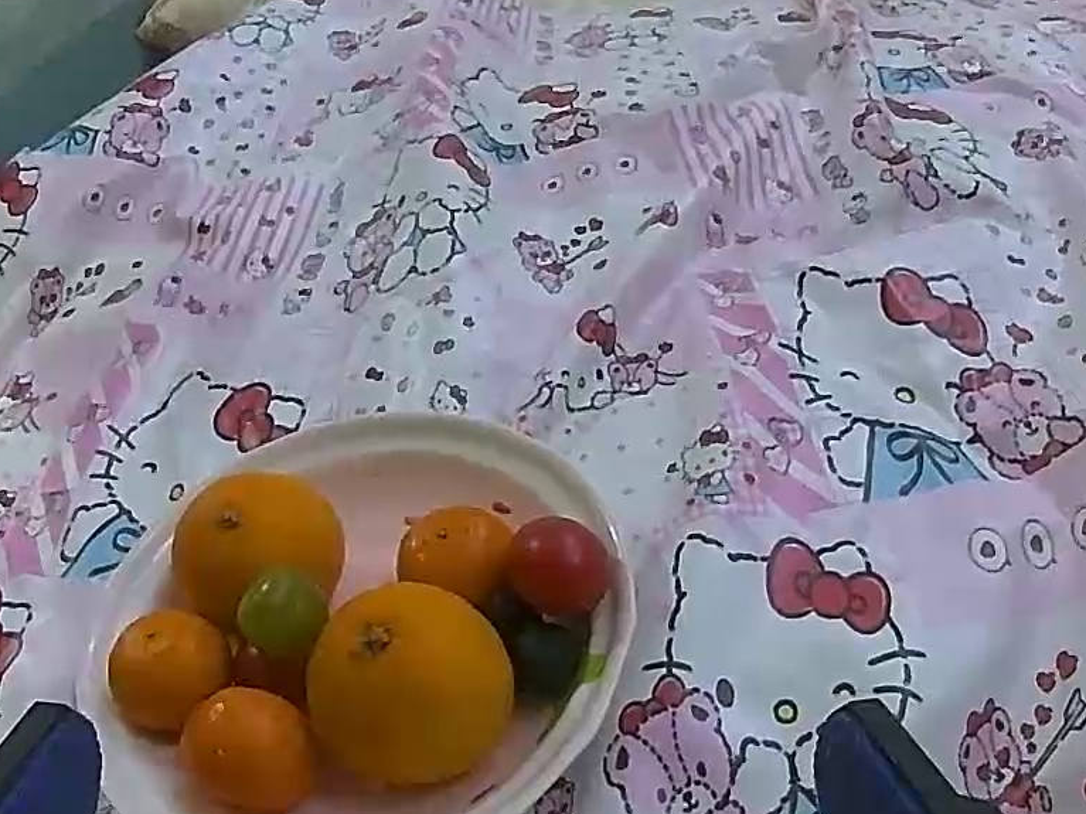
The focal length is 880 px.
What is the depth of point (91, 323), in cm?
47.1
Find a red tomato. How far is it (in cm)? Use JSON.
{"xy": [559, 565], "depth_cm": 26.7}
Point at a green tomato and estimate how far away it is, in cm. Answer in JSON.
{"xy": [283, 612], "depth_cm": 26.9}
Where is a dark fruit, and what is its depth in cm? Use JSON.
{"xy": [545, 650], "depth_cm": 26.5}
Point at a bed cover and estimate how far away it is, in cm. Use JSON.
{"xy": [989, 201], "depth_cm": 37.5}
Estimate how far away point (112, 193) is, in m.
0.528
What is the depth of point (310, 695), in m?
0.255
